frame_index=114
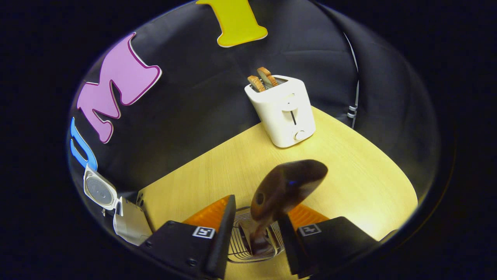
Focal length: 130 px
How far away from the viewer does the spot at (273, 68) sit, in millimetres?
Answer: 337
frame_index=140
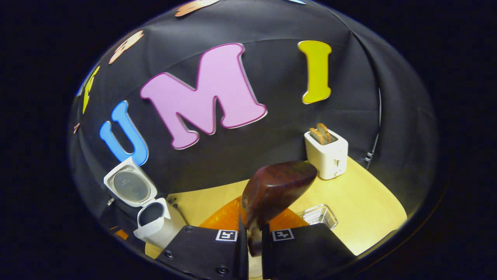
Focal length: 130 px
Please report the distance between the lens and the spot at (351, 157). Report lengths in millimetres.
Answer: 566
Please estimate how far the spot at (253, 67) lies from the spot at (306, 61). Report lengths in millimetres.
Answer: 203
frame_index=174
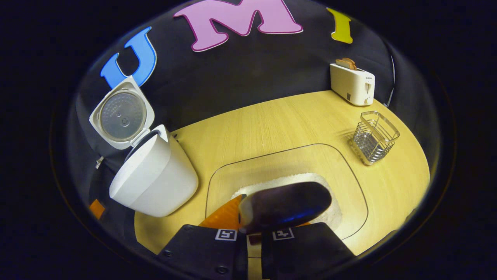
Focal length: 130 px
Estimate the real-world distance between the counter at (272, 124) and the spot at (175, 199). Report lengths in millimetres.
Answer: 390
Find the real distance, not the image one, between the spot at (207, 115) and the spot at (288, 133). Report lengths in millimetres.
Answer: 386
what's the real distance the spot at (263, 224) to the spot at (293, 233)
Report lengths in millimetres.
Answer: 23
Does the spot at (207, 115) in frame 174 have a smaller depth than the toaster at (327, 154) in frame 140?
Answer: No
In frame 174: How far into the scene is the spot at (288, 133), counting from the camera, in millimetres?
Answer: 372
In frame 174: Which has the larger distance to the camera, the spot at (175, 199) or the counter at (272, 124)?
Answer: counter at (272, 124)
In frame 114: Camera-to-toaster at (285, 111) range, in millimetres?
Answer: 236
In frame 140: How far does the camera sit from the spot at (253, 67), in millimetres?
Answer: 317
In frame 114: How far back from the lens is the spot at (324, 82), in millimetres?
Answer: 358
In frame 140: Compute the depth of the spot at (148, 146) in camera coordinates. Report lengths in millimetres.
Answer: 385
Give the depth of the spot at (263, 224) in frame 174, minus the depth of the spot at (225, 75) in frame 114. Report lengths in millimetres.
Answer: -244
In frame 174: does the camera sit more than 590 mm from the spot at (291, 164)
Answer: No
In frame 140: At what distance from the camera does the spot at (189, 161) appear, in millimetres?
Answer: 482
